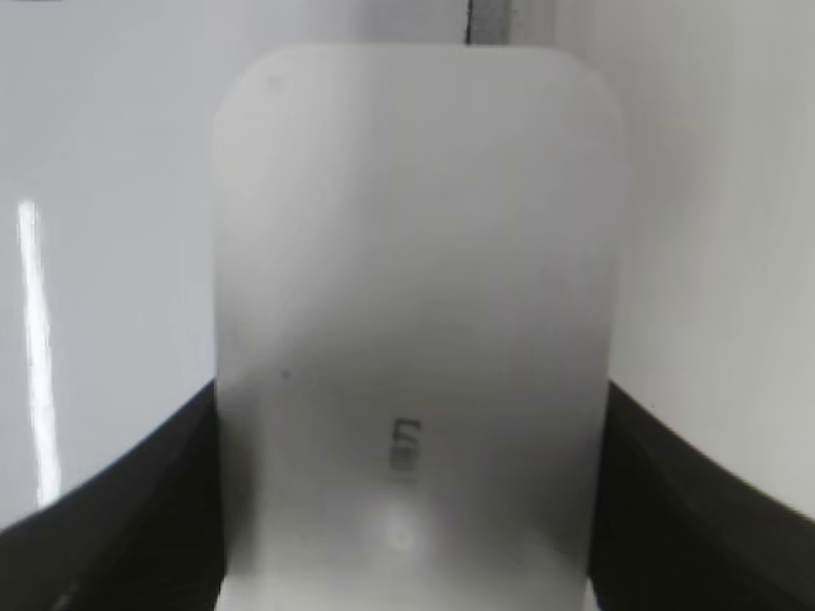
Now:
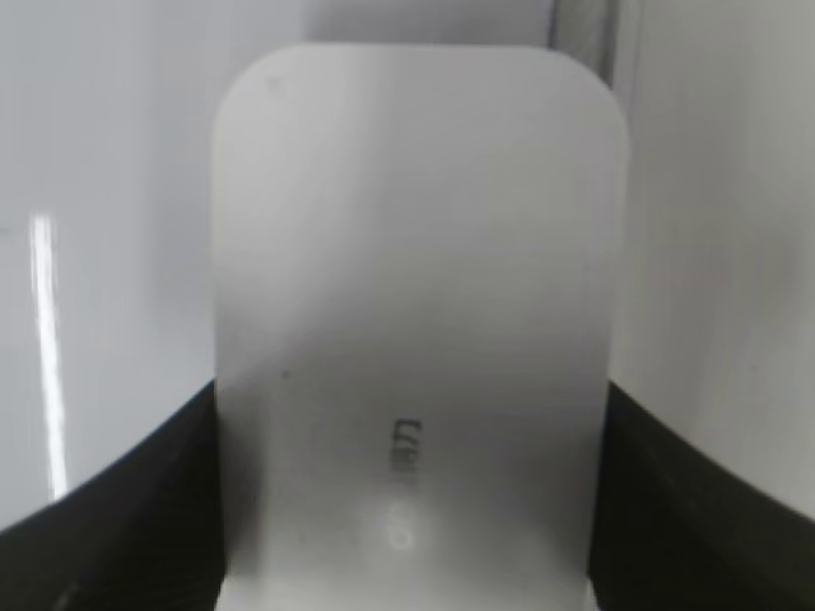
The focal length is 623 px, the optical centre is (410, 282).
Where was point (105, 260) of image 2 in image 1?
[167, 21]
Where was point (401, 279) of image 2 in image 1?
out of view
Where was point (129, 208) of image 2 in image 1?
out of view
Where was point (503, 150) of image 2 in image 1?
out of view
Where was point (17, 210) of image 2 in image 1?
out of view
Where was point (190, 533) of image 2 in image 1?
on the gripper
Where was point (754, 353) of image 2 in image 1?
[648, 94]
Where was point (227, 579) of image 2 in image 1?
moved
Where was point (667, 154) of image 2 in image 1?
out of view
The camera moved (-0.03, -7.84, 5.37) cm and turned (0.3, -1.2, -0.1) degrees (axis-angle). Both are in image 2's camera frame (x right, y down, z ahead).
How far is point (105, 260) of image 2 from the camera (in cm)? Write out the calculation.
Match in image 1: (167, 21)
Lens distortion: small
With the camera's turn undone = (167, 21) rotated by (-0.3, 1.2, 0.1) degrees = (183, 26)
Shift in y = 26 - 260 = -234 px
Pixels from centre = 26 - 282 = -256 px
Depth = (focal length · move down - pixels from centre · move ahead) / shift = (623 · (-7.84) - (-256) · 5.37) / (-234) = (-4884.32 - (-1374.72)) / (-234) = -3509.6 / (-234) = 15.0 cm
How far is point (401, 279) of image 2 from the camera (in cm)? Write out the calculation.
Match in image 1: out of view, so can't triangulate
Depth ≈ 9.1 cm
